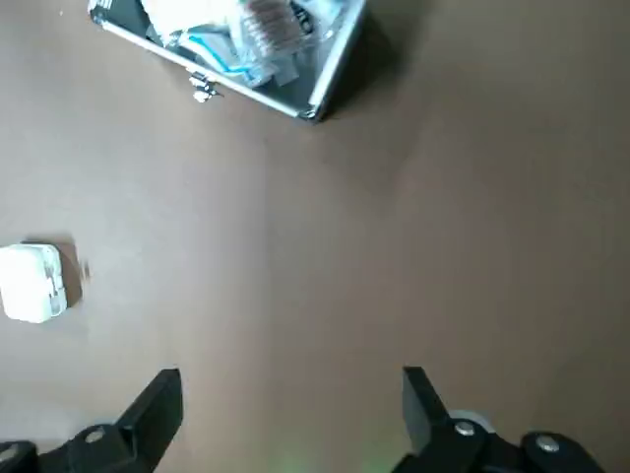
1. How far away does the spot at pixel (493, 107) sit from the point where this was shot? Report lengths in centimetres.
48.8cm
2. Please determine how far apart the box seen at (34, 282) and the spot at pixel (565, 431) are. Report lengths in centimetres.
83.1cm
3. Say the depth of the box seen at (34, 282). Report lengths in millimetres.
538mm
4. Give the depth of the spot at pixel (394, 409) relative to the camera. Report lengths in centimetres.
60.4cm
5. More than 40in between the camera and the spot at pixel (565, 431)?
No
